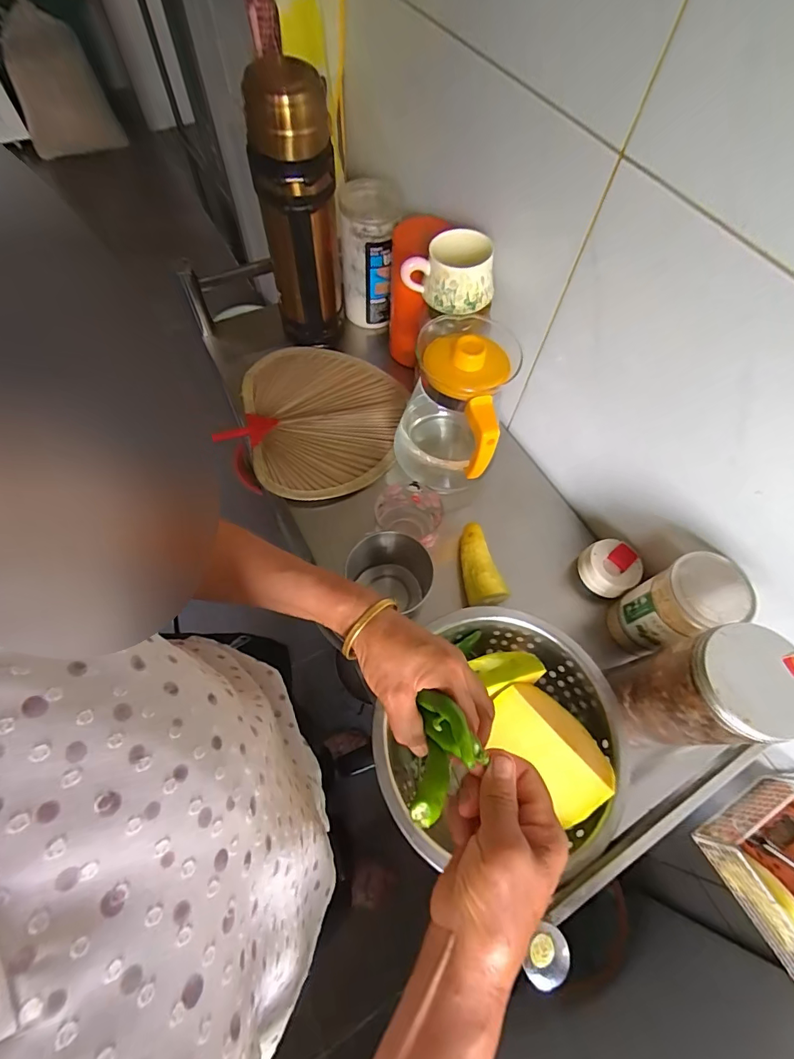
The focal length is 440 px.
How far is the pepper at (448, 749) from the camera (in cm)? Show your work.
Endpoints: (434, 690), (426, 829)
True span ≈ 9.2 cm
Apparent span = √((434 - 426)² + (829 - 690)²) = 139 px
Depth = focal length × true span / apparent span = 440 × 9.2 / 139 = 29.1 cm
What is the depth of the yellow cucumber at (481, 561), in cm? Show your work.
Endpoints: (465, 525), (495, 605)
True span ≈ 11.4 cm
Apparent span = √((495 - 465)² + (605 - 525)²) = 85 px
Depth = focal length × true span / apparent span = 440 × 11.4 / 85 = 59.0 cm
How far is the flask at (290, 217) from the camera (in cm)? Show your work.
Endpoints: (281, 55), (307, 346)
True span ≈ 44.2 cm
Apparent span = √((307 - 281)² + (346 - 55)²) = 292 px
Depth = focal length × true span / apparent span = 440 × 44.2 / 292 = 66.6 cm
